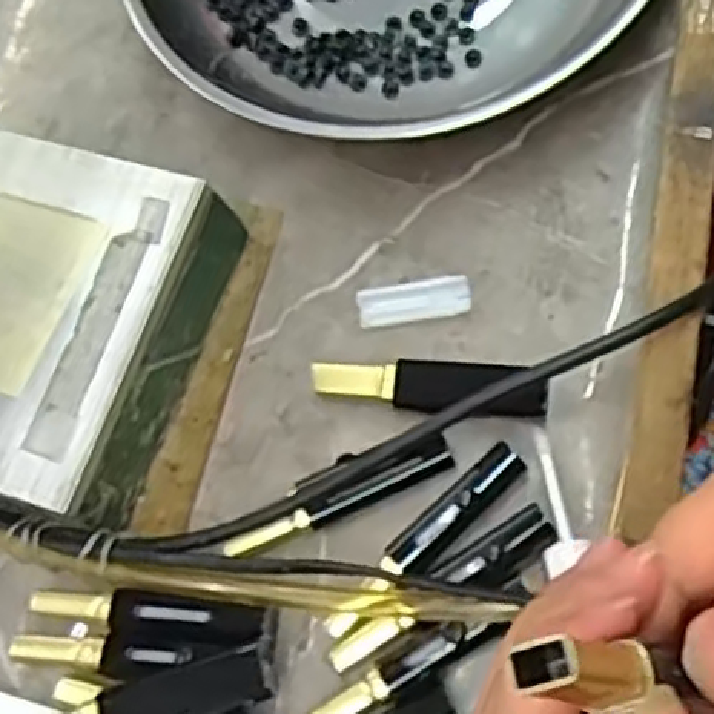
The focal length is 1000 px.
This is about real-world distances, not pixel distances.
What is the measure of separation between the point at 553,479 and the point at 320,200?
0.471ft

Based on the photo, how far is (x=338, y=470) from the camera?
0.348 m

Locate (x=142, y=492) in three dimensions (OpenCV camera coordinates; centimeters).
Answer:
(-7.8, 4.9, 37.2)

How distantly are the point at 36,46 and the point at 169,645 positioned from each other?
0.268 meters

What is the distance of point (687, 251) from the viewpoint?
1.094 ft

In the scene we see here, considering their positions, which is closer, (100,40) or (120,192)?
(120,192)

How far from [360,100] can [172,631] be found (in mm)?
212

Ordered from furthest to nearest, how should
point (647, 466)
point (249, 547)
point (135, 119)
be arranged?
point (135, 119)
point (249, 547)
point (647, 466)

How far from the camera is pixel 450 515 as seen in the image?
1.089 ft

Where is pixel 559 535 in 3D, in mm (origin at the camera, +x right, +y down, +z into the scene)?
(66, 58, 326)

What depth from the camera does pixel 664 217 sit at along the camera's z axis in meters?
0.336

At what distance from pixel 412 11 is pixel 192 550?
232 mm

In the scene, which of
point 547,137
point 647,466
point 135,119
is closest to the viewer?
point 647,466

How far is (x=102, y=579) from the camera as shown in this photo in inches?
13.83

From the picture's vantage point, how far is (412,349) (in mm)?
370

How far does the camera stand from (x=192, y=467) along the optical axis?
373 millimetres

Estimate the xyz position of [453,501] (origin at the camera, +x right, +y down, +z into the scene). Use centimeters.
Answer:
(3.2, 4.7, 33.2)

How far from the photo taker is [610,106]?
383 millimetres

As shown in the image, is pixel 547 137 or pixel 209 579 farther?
pixel 547 137

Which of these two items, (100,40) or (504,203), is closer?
(504,203)

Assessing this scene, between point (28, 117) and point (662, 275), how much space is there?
0.274m

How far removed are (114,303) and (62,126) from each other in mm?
127

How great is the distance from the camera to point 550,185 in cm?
37.8
